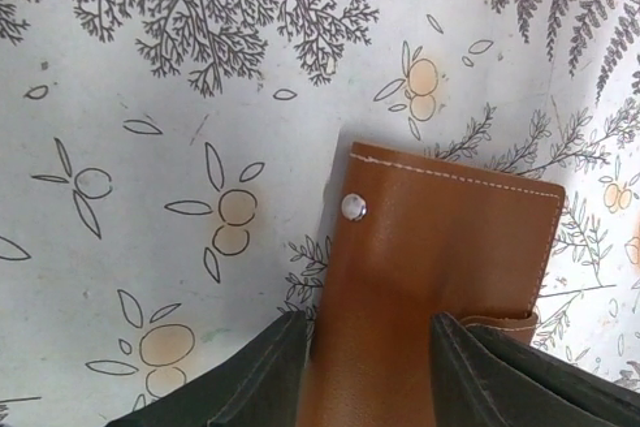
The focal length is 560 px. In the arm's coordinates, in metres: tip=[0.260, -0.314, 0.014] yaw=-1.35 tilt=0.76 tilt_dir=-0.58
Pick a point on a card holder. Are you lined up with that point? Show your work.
Card holder: pixel (446, 225)
Where the gripper would land if it went straight down: (366, 322)
Offset right in the picture ≈ 0.023 m
Offset up in the picture ≈ 0.024 m
Picture right, in the arm's axes = (cos(yaw), sin(yaw)) = (cos(-1.35), sin(-1.35)) = (0.219, -0.976)
Picture up, in the arm's axes = (-sin(yaw), cos(yaw)) = (0.976, 0.219)
Move = offset right × picture right + offset up × picture up = 0.023 × (0.219, -0.976) + 0.024 × (0.976, 0.219) = (0.028, -0.017) m
Goal = tip + move = (0.260, -0.314) + (0.028, -0.017) = (0.288, -0.331) m
Distance to move = √(0.028² + (-0.017)²) = 0.033 m
Lined up (within 0.02 m)? 0.033 ≥ 0.02, so no
